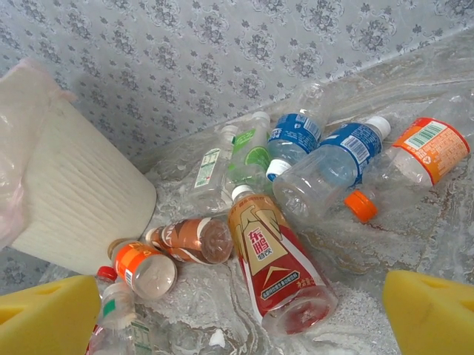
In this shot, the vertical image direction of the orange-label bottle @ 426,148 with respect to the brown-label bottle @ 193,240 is up.
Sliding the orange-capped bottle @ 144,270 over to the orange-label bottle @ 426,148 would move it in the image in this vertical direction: up.
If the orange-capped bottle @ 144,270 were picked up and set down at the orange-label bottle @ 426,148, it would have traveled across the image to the right.
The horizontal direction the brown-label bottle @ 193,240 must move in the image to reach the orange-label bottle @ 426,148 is right.
